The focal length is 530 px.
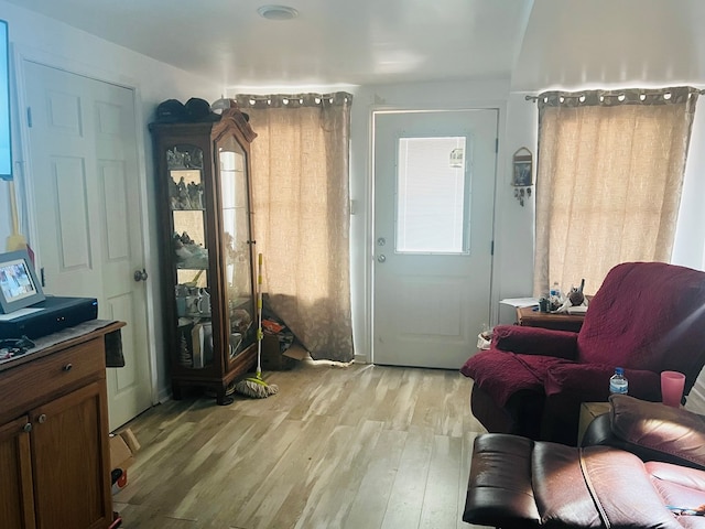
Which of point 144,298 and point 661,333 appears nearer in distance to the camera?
point 661,333

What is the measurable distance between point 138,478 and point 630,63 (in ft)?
11.1

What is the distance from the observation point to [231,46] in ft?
9.62

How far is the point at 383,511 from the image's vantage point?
90.0 inches

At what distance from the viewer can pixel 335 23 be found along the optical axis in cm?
249

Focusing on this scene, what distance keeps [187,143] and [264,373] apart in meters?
1.81

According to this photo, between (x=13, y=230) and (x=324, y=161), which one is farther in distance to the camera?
(x=324, y=161)

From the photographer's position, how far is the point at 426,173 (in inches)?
155

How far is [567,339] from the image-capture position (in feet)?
9.47

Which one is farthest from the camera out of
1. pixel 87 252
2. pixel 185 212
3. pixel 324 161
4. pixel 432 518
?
pixel 324 161

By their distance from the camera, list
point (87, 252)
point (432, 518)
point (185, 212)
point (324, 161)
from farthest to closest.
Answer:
point (324, 161) > point (185, 212) > point (87, 252) > point (432, 518)

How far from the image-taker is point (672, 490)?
1.52 m

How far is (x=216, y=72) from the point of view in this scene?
3.62 m

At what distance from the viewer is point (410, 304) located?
13.5 ft

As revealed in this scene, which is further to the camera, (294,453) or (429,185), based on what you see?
(429,185)

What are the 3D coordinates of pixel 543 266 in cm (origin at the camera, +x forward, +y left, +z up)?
(379, -137, -1)

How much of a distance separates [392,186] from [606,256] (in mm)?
1593

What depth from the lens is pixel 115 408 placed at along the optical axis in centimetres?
302

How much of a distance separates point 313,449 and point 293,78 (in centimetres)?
251

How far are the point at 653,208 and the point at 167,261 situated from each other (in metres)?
3.25

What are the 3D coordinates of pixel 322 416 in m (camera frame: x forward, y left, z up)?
(3.27, 0.19, -0.94)

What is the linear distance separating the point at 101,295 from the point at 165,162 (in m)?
0.92

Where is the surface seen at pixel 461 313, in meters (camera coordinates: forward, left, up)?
(4.05, -0.83, -0.37)
